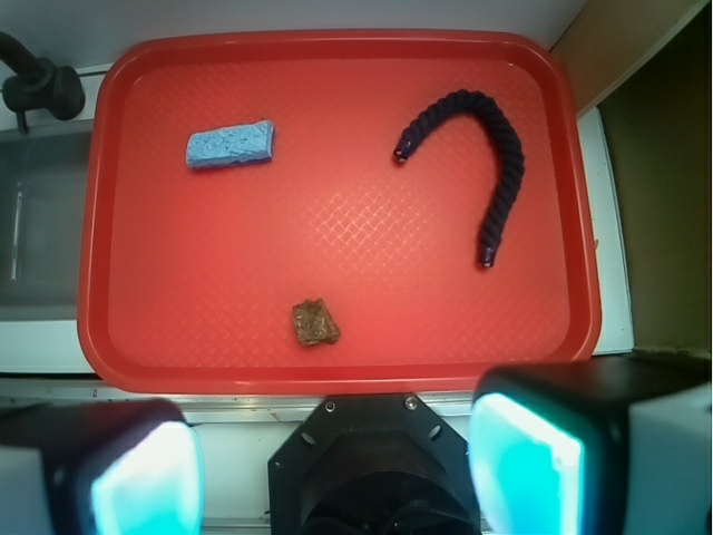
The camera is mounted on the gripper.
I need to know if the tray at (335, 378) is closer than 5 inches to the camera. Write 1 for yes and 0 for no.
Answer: 0
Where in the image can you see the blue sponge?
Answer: (230, 144)
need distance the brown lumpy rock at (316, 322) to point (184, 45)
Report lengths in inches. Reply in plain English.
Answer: Straight-line distance, the brown lumpy rock at (316, 322) to point (184, 45): 10.5 inches.
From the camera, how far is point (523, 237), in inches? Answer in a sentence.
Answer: As far as I can tell, point (523, 237) is 11.9 inches from the camera.
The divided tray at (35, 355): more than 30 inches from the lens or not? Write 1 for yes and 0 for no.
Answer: I'd need a view that shows the divided tray, and this one doesn't.
